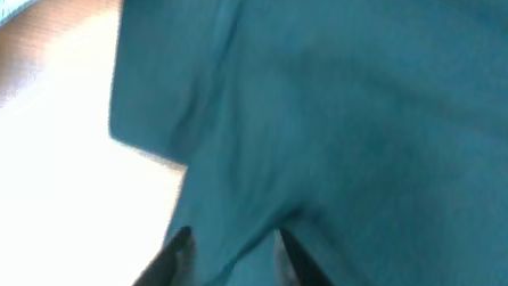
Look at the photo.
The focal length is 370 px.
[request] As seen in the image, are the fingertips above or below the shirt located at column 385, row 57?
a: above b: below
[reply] b
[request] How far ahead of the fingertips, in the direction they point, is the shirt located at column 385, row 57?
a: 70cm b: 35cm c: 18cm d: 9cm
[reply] c
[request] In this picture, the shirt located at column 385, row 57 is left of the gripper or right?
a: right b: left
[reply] a
